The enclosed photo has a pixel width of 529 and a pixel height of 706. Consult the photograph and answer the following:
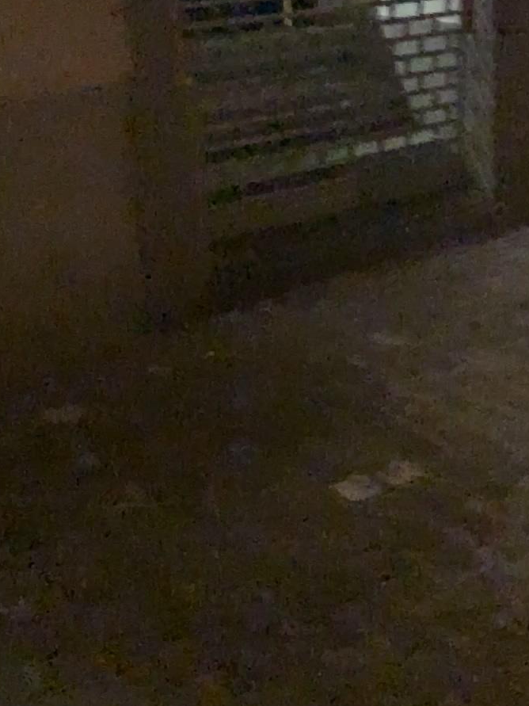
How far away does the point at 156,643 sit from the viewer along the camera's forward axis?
7.73 ft

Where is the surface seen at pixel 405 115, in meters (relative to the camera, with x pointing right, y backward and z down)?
(0.48, -4.21, -0.80)

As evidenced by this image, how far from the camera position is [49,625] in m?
2.43

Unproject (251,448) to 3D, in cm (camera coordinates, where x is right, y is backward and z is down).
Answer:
(-3, -299, 22)

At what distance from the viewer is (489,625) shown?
232 cm

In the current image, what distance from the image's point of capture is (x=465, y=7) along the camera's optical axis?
162 inches

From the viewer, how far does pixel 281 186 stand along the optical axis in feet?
13.2

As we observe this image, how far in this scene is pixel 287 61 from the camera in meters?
3.91

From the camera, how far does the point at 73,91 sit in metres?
3.36

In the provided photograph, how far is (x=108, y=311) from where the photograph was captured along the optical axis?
3594 millimetres

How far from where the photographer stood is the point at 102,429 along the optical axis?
10.3 ft

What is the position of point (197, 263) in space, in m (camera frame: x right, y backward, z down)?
(-0.20, -3.73, -0.27)

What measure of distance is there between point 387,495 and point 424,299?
43.6 inches
